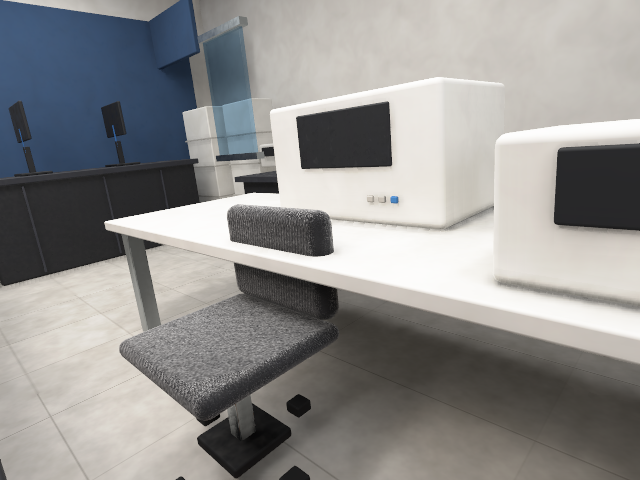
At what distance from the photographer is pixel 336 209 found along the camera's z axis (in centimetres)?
182.2

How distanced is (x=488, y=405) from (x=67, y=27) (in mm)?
6541

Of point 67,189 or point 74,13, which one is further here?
point 74,13

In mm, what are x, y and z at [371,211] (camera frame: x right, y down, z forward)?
(222, -123, 1683)

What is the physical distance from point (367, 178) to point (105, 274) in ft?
11.927

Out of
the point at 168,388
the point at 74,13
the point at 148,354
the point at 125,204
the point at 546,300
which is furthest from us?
the point at 74,13

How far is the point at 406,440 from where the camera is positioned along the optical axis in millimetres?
1542

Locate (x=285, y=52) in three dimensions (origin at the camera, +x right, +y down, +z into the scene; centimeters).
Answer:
(-49.0, -266.0, 554.7)

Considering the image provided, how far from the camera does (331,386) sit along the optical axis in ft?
6.315

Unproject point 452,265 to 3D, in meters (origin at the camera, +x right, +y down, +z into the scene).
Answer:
(0.372, 0.072, 1.097)

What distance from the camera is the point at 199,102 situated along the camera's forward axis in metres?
6.825

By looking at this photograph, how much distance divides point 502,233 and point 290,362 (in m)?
0.715

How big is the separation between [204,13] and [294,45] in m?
2.313

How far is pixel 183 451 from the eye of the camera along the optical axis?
1.595 m

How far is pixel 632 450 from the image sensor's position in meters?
1.398

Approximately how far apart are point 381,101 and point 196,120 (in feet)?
16.011

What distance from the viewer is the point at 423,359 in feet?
6.819

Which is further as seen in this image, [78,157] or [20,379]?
[78,157]

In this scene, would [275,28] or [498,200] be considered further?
[275,28]

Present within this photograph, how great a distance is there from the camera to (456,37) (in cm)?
390.4

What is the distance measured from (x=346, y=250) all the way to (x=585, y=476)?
110.5 cm

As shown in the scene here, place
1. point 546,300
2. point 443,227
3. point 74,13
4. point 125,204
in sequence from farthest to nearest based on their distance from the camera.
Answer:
point 74,13, point 125,204, point 443,227, point 546,300

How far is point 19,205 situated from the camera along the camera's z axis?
162.47 inches
